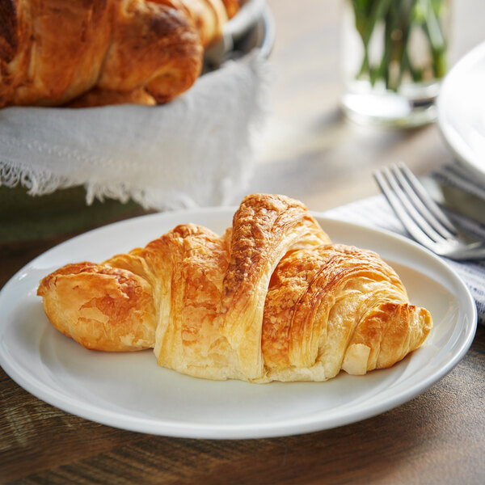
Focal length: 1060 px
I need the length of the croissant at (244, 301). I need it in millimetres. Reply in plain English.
The object referred to as the croissant at (244, 301) is roughly 150 millimetres long.

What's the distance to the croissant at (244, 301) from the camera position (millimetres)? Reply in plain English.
The distance between the lens and the croissant at (244, 301) is 397 millimetres.

